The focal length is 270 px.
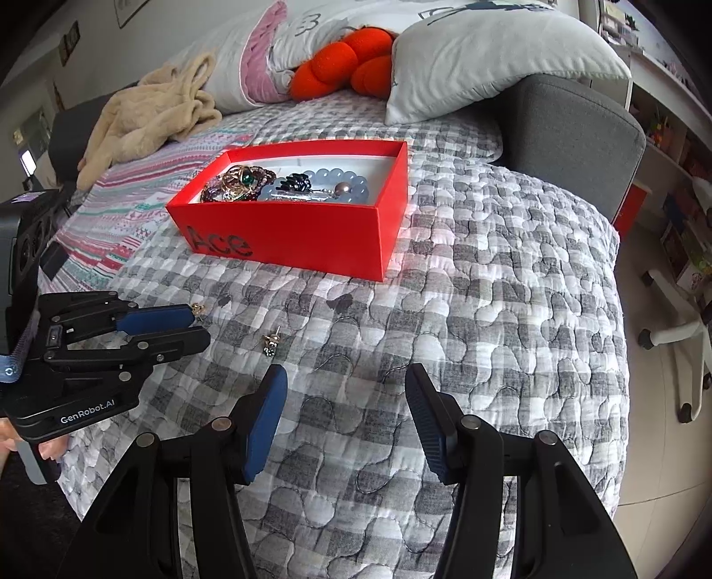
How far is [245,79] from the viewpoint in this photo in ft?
1.977

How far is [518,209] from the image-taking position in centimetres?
20.3

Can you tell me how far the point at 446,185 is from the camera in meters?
0.233

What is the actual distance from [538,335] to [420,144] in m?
0.317

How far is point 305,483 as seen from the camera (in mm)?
107

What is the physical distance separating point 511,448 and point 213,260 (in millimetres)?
237

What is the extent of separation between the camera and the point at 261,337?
161mm

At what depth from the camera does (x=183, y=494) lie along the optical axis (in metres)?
0.102

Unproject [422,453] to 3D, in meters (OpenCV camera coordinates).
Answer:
(0.035, 0.072, 0.111)

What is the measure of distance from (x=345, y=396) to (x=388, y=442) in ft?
0.105

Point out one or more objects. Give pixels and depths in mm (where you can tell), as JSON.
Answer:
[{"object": "grey pillow", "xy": [490, 54]}, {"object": "beige garment", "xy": [147, 116], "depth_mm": 651}, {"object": "striped blanket", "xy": [125, 214], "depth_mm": 442}]

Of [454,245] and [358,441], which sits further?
[454,245]

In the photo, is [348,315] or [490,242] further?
[490,242]

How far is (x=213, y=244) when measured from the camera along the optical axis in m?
0.204

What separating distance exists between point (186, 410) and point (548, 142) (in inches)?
17.39

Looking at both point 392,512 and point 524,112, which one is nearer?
point 392,512

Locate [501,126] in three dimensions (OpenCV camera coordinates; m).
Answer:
(0.265, -0.301, 0.344)

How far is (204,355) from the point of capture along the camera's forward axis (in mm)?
158
